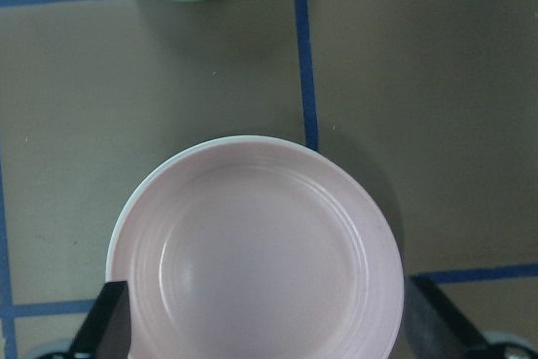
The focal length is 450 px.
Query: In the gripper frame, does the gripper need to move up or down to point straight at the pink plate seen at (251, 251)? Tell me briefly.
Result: Move down.
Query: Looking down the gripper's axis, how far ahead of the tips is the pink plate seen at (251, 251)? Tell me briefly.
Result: Approx. 6.7 in.
